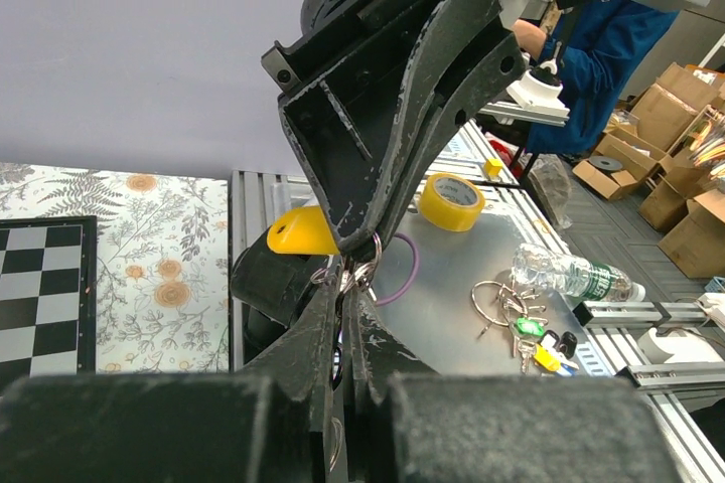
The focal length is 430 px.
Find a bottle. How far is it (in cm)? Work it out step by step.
Position in the image: (571, 275)
Edges: (573, 297), (583, 259)
Span in pixels = sqrt((583 - 573)**2 + (297 - 259)**2) = 39 px
True span ~ 6.1 cm
Distance = focal length * true span / span in pixels = 430 * 6.1 / 39 = 67.3 cm
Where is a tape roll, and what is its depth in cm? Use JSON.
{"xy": [451, 201], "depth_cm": 73.4}
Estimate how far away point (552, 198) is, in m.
2.220
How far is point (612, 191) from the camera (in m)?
2.778
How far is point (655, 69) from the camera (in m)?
3.506
